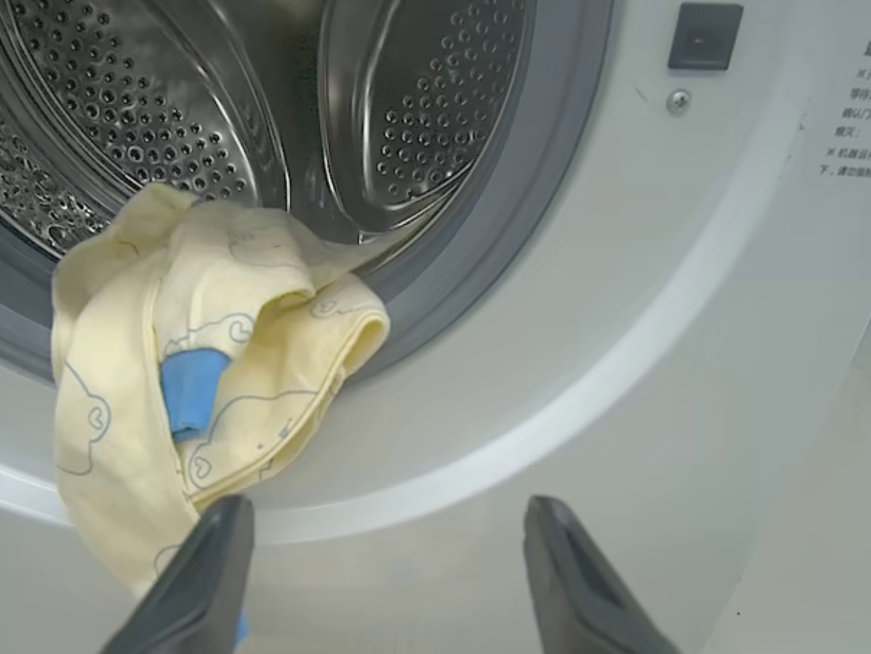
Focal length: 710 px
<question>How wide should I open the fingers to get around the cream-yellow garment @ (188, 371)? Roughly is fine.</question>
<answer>16 cm</answer>
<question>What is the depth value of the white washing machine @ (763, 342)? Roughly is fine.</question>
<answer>30 cm</answer>
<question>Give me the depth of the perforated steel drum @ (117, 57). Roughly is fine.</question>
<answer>57 cm</answer>
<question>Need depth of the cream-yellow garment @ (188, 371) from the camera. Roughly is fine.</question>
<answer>29 cm</answer>
